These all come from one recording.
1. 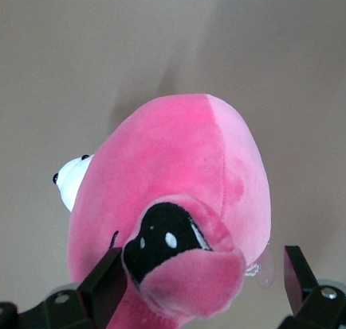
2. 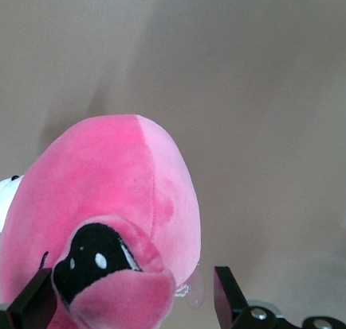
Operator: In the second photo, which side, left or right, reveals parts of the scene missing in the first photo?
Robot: Right.
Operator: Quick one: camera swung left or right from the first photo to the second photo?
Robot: Right.
